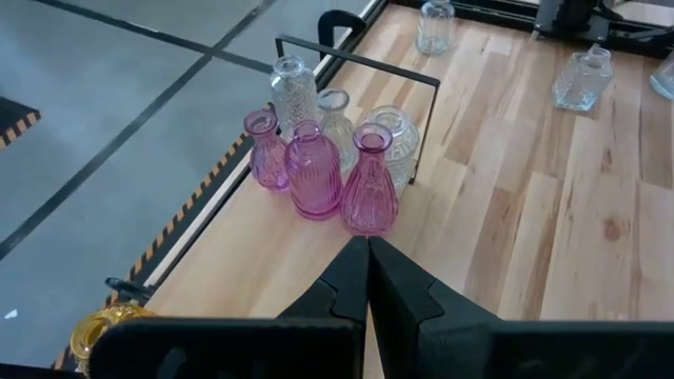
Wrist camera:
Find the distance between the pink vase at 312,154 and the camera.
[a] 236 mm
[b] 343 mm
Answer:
b
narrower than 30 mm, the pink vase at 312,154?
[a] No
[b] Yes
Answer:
a
